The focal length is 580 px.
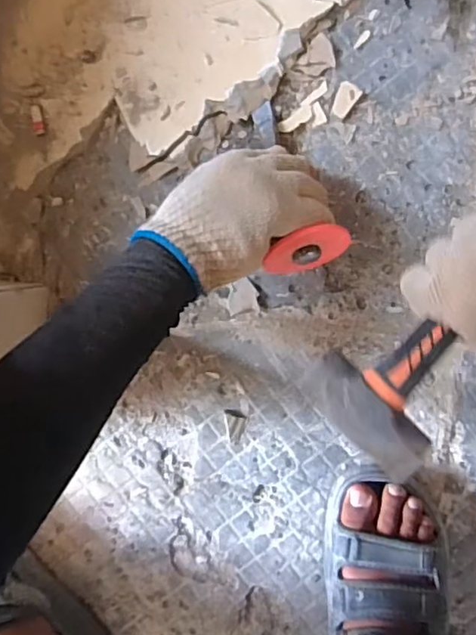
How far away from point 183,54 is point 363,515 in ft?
1.498

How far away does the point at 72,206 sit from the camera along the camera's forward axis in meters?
0.575

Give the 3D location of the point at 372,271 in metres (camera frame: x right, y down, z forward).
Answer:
(0.130, -0.045, 0.547)

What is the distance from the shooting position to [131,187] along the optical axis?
1.859 ft

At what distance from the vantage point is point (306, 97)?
0.535m

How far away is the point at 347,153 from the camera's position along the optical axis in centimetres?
53.6

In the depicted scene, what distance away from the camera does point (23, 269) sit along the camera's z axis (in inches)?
22.73

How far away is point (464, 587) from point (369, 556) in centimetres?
12.3

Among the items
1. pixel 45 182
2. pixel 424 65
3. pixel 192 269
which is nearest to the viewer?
pixel 192 269

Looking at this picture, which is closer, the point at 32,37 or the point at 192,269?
the point at 192,269

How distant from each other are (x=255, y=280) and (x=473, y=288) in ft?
0.793

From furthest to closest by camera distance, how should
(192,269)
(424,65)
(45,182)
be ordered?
(45,182) > (424,65) > (192,269)

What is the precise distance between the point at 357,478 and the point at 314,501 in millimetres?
58

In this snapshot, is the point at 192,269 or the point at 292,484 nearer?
the point at 192,269

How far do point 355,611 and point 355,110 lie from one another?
445 mm

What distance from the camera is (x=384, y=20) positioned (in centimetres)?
52.0

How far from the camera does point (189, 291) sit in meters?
0.429

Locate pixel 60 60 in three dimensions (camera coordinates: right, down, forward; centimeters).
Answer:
(-16.6, -24.6, 55.6)

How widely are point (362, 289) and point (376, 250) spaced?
0.040m

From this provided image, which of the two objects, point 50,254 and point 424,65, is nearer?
point 424,65

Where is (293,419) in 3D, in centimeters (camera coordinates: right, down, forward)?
(5.6, 9.6, 56.9)

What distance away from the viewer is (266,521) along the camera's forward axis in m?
0.583

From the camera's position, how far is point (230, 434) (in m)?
0.576
